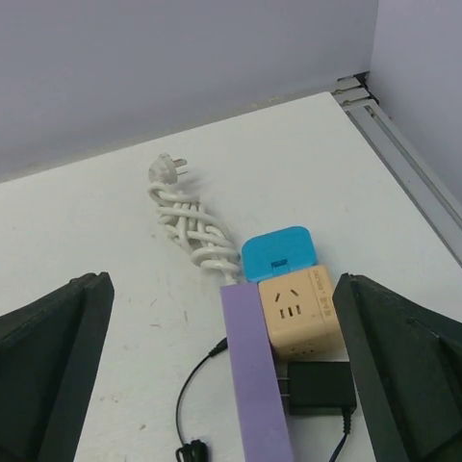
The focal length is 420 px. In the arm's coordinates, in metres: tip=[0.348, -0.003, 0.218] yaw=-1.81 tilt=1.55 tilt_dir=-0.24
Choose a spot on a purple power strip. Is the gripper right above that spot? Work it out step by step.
Purple power strip: pixel (263, 425)
Where the gripper would land: (263, 414)
Offset right in the image ≈ 0.000 m
Offset up in the image ≈ -0.007 m
Image right, in the arm's axes = (cos(yaw), sin(yaw)) = (cos(-1.81), sin(-1.81)) = (-0.237, -0.972)
Image up, in the arm's axes = (-sin(yaw), cos(yaw)) = (0.972, -0.237)
Move = offset right × image right + offset up × image up = 0.000 × (-0.237, -0.972) + (-0.007) × (0.972, -0.237) = (-0.007, 0.002) m
Target = tip + move = (0.348, -0.003) + (-0.007, 0.002) = (0.341, -0.001) m
Length of the move = √((-0.007)² + 0.002²) = 0.007 m
Lined up (within 0.02 m)? 0.007 < 0.02, so yes
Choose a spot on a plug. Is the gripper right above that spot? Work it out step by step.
Plug: pixel (164, 167)
Where the gripper would land: (263, 414)
Offset right in the image ≈ -0.095 m
Offset up in the image ≈ 0.262 m
Image right, in the arm's axes = (cos(yaw), sin(yaw)) = (cos(-1.81), sin(-1.81)) = (-0.237, -0.972)
Image up, in the arm's axes = (-sin(yaw), cos(yaw)) = (0.972, -0.237)
Move = offset right × image right + offset up × image up = -0.095 × (-0.237, -0.972) + 0.262 × (0.972, -0.237) = (0.277, 0.030) m
Target = tip + move = (0.348, -0.003) + (0.277, 0.030) = (0.625, 0.027) m
Length of the move = √(0.277² + 0.030²) = 0.279 m
Lined up (within 0.02 m)? 0.279 ≥ 0.02, so no
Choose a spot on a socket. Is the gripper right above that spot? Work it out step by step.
Socket: pixel (297, 293)
Where the gripper would land: (263, 414)
Offset right in the image ≈ 0.032 m
Offset up in the image ≈ 0.087 m
Image right, in the arm's axes = (cos(yaw), sin(yaw)) = (cos(-1.81), sin(-1.81)) = (-0.237, -0.972)
Image up, in the arm's axes = (-sin(yaw), cos(yaw)) = (0.972, -0.237)
Move = offset right × image right + offset up × image up = 0.032 × (-0.237, -0.972) + 0.087 × (0.972, -0.237) = (0.077, -0.052) m
Target = tip + move = (0.348, -0.003) + (0.077, -0.052) = (0.425, -0.055) m
Length of the move = √(0.077² + (-0.052)²) = 0.093 m
Lined up (within 0.02 m)? 0.093 ≥ 0.02, so no
